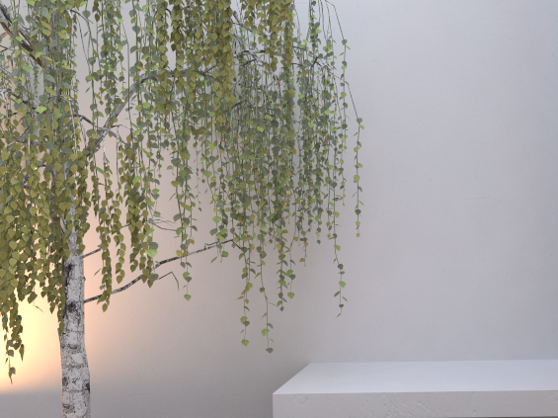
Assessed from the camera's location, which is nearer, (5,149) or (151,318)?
(5,149)

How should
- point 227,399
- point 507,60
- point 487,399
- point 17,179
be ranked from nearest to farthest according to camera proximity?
point 17,179 < point 487,399 < point 507,60 < point 227,399

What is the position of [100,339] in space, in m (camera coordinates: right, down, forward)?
(-0.81, 0.62, 4.10)

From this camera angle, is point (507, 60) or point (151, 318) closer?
point (507, 60)

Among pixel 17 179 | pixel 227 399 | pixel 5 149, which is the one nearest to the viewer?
pixel 17 179

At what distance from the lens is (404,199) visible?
376 centimetres

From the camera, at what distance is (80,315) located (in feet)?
11.6

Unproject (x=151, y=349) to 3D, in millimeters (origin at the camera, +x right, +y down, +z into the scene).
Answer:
(-579, 659, 4035)

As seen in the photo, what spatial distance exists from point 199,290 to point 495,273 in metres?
1.36

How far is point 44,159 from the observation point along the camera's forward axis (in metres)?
2.61

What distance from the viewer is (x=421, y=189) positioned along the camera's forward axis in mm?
3744

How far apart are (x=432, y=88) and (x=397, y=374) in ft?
4.19

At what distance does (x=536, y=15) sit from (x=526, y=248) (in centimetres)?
103

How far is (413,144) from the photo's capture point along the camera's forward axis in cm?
376

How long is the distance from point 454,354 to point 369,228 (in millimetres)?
700

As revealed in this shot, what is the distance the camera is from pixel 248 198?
317 centimetres

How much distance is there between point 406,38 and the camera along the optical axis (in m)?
3.77

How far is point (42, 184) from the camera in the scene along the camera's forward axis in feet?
8.50

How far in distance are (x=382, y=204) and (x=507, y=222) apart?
572 millimetres

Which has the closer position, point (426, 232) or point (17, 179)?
point (17, 179)

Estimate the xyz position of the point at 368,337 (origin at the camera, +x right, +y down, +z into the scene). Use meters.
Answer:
(0.41, 0.59, 3.79)

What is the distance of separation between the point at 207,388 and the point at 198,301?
0.41 meters

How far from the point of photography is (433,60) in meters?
3.74
